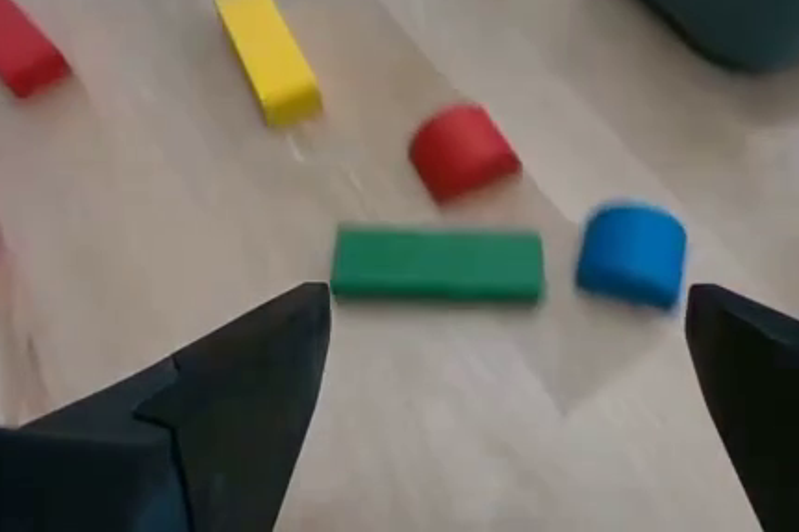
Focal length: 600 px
Q: If the blue block near x=636, y=238 and the green bar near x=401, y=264 got mixed up and traded places, where would the blue block near x=636, y=238 sit relative to the green bar afterward, left or right?
A: Left.
Q: Someone sees this photo directly on a screen. Which half, left or right, should they look at to find the red block near x=10, y=43?
A: Left.
Q: Should a rope on the blue block near x=636, y=238 be pulled rightwards to centre it in the frame?
A: No.
Q: If the image were rotated 90 degrees clockwise, would the red block near x=10, y=43 be below or above the green bar?
A: Above.
Q: Which of the red block near x=10, y=43 or the blue block near x=636, y=238 has the larger y coordinate if y increases upward in the image?
A: The red block.
